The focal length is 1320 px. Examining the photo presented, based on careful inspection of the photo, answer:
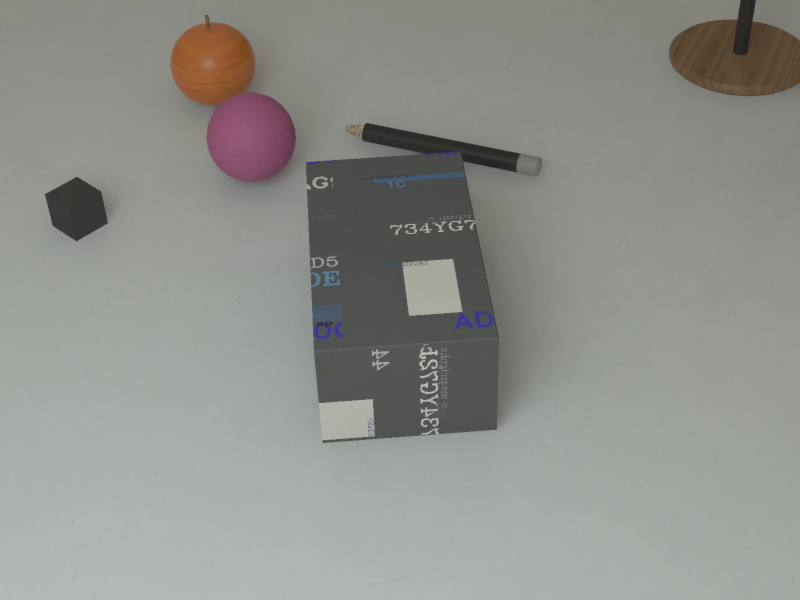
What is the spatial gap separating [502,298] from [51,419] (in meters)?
0.264

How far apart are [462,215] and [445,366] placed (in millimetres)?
106

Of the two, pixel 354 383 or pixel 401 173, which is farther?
pixel 401 173

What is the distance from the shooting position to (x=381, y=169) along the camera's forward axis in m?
0.764

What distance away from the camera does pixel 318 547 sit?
0.636 m

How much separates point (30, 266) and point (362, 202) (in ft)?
0.720

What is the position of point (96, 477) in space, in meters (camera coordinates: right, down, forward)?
(-0.155, 0.091, 0.675)

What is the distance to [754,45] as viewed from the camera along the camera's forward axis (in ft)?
3.195

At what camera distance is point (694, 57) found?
963 mm

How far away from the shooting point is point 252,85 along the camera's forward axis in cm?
96.6

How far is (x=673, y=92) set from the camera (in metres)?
0.942

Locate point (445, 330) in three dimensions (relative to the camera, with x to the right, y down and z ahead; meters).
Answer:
(0.023, 0.015, 0.655)

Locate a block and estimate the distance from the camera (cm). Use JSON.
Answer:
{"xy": [76, 208], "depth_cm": 81.6}

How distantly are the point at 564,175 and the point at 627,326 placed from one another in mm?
152

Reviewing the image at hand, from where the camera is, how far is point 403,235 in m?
0.715

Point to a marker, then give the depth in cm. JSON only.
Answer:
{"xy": [445, 145], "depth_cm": 87.8}

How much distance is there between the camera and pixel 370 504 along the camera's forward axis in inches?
25.82

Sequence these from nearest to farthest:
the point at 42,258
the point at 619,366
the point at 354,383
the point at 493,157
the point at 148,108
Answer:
the point at 354,383
the point at 619,366
the point at 42,258
the point at 493,157
the point at 148,108
